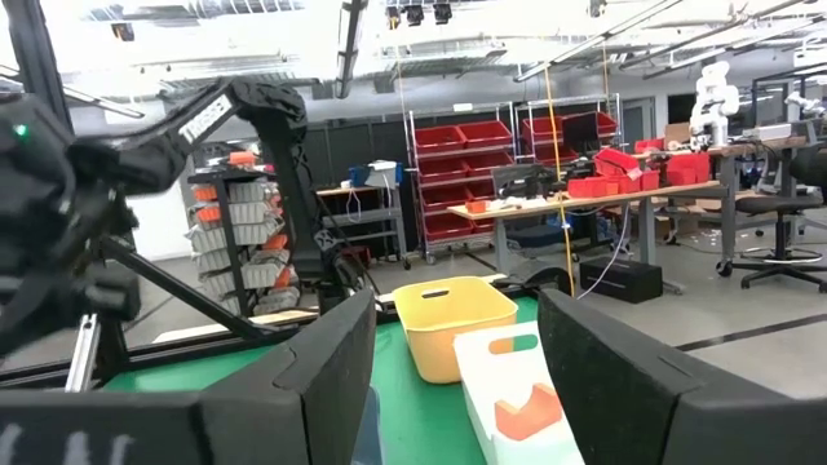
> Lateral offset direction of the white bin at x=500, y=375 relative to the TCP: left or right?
My answer: right.
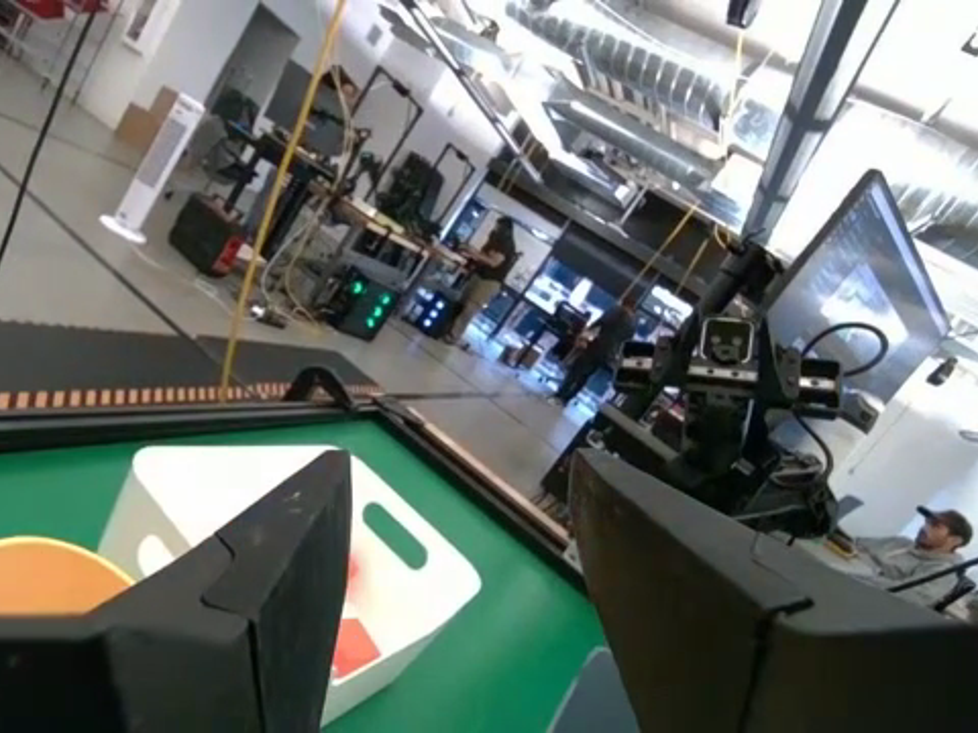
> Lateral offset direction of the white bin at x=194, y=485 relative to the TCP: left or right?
My answer: left.
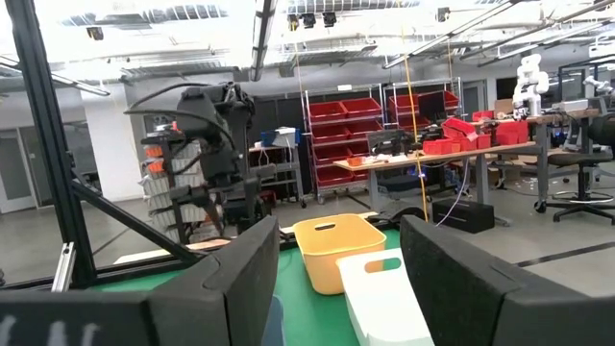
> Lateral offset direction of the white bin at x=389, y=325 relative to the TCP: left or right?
My answer: right.
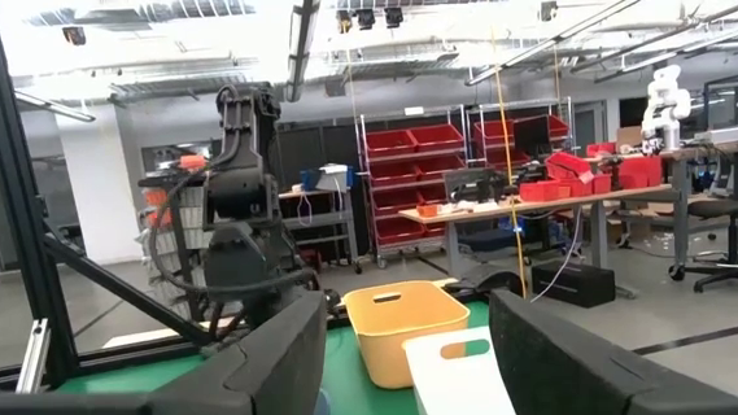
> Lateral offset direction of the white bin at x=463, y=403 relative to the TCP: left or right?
My answer: right.
